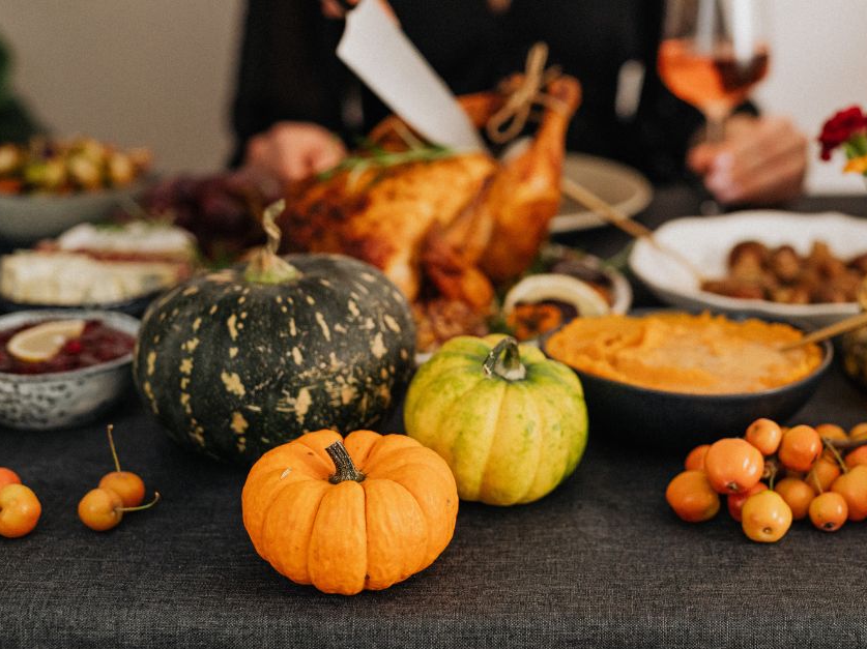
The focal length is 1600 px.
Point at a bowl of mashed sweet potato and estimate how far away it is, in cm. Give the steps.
Location: (687, 374)
Endpoints: (546, 352), (821, 374)
Span in the image = √((821 − 546)² + (374 − 352)²) = 276 px
Actual span ≈ 16.5 cm
Distance = focal length × actual span / span in the image = 1600 × 16.5 / 276 = 95.7 cm
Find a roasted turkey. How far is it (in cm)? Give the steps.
Location: (441, 215)
Endpoints: (292, 247), (560, 170)
Span in the image = √((560 − 292)² + (247 − 170)²) = 279 px
Actual span ≈ 20.4 cm
Distance = focal length × actual span / span in the image = 1600 × 20.4 / 279 = 117.0 cm
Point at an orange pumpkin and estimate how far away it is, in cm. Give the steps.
Location: (349, 509)
Endpoints: (244, 511), (456, 507)
Span in the image = √((456 − 244)² + (511 − 507)²) = 212 px
Actual span ≈ 10.7 cm
Distance = focal length × actual span / span in the image = 1600 × 10.7 / 212 = 80.8 cm
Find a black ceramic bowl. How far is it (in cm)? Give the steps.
Location: (690, 409)
Endpoints: (590, 416), (809, 399)
Span in the image = √((809 − 590)² + (416 − 399)²) = 220 px
Actual span ≈ 12.8 cm
Distance = focal length × actual span / span in the image = 1600 × 12.8 / 220 = 93.1 cm
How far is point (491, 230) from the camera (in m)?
1.17
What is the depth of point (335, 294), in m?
0.94
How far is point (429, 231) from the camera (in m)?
1.15
